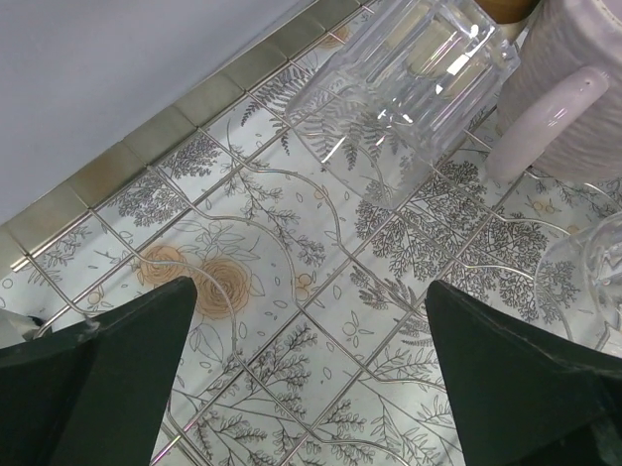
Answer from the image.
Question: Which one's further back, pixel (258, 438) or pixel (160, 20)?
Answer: pixel (160, 20)

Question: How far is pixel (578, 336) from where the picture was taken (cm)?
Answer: 23.8

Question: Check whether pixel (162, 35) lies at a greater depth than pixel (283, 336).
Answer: yes

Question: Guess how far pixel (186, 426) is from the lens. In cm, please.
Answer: 21.1

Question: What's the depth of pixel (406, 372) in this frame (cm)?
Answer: 22.6

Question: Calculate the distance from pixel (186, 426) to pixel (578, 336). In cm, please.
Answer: 24.4

